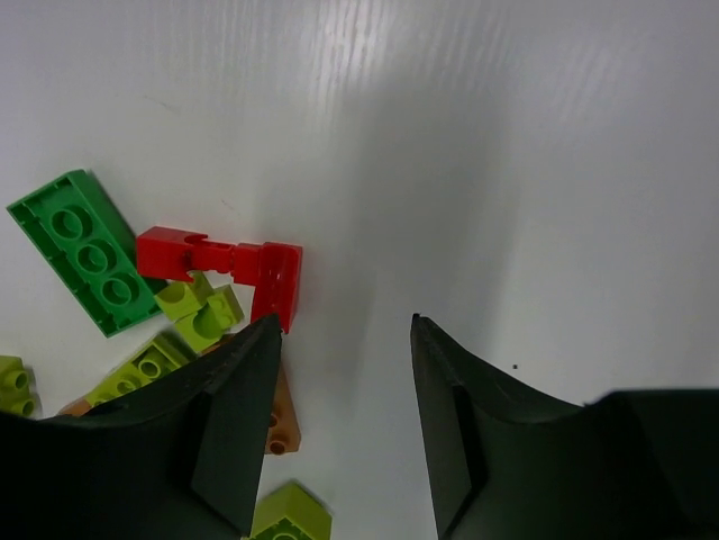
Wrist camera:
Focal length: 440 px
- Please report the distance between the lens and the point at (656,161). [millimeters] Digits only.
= 166
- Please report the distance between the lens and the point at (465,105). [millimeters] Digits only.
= 161
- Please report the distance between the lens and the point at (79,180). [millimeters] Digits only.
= 165
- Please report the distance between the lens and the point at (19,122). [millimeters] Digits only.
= 168
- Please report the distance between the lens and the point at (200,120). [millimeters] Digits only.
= 166
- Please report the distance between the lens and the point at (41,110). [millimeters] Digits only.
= 166
